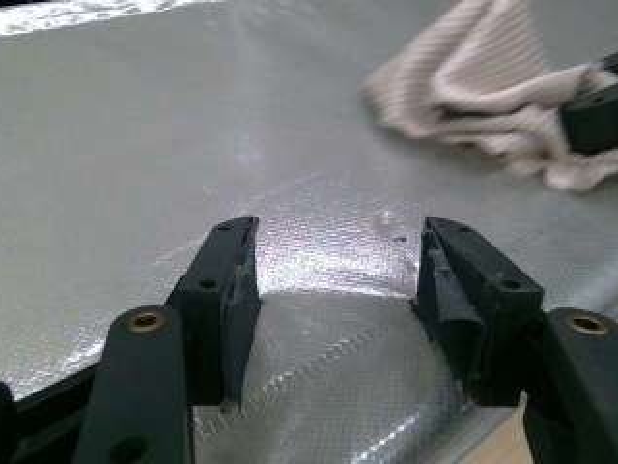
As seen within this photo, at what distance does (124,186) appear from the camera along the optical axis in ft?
0.64

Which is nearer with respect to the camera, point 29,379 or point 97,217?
point 29,379

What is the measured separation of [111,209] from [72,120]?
0.242 ft

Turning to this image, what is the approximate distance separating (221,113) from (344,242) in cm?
11.2

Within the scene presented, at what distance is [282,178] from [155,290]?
3.13 inches

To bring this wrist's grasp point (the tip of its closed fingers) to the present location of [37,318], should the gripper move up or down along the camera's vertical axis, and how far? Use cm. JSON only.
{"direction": "down", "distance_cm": 2.8}

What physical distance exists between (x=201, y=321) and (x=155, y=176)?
5.60 inches

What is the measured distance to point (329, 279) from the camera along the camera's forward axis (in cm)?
16.5

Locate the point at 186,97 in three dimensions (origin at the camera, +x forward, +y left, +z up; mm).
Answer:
(241, 71, 78)

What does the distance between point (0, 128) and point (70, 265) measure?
10.6cm

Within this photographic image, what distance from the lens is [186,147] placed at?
0.21 m

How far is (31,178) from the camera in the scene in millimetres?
194

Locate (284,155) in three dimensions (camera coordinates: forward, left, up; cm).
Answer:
(21.2, 1.2, 3.8)

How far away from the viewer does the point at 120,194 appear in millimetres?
192

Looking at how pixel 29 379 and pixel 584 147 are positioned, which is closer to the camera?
pixel 29 379

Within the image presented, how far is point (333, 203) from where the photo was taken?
190 millimetres

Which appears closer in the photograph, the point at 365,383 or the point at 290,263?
the point at 365,383

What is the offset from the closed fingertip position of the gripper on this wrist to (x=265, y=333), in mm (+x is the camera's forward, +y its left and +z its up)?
(26, 23, -31)

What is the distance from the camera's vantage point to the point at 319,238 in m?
0.18

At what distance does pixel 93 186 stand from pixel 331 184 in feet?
0.36

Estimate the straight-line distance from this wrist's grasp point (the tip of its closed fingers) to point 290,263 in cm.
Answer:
5.9

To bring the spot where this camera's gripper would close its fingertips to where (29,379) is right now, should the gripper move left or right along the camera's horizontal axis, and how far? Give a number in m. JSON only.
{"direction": "left", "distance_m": 0.088}

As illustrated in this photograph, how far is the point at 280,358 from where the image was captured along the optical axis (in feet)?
0.42

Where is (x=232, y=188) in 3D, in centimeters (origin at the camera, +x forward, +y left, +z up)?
(19.6, 3.6, 2.0)

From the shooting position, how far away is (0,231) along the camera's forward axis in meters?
0.17
